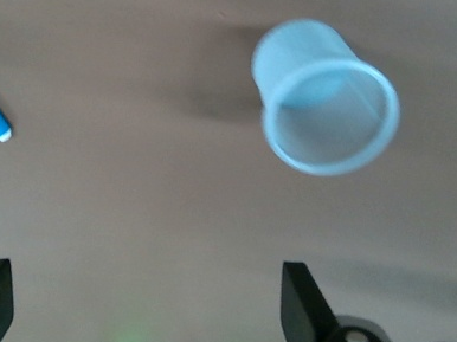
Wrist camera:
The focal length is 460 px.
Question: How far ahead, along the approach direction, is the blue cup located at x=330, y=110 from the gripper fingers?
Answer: 23.2 centimetres

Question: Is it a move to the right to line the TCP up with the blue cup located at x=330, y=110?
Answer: Yes

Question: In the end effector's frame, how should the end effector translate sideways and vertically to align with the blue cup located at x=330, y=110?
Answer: Right 14.0 centimetres, then up 2.9 centimetres

